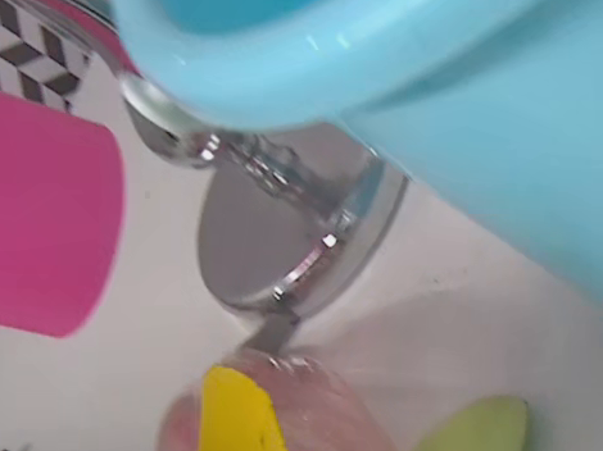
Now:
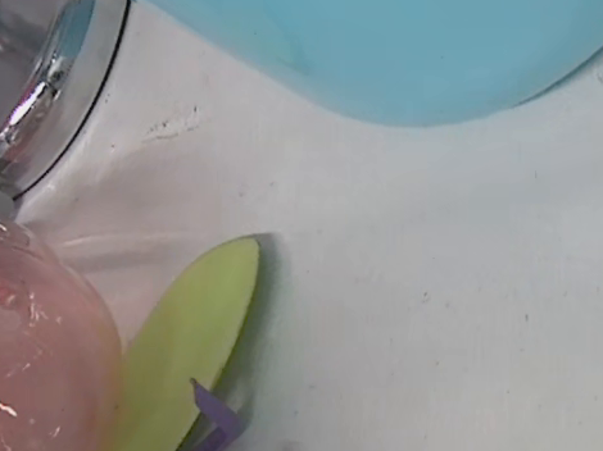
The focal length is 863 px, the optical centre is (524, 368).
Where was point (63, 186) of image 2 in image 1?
[338, 319]
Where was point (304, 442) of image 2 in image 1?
out of view
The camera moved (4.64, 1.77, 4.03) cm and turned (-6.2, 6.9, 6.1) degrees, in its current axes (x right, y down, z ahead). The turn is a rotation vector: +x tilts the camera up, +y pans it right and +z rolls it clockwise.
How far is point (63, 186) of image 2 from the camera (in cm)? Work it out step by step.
In image 1: (338, 319)
Lens distortion: small, but non-square pixels can throw off triangulation
Estimated depth ≈ 34.8 cm
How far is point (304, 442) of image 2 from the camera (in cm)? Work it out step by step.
In image 1: out of view, so can't triangulate
Estimated depth ≈ 25.2 cm
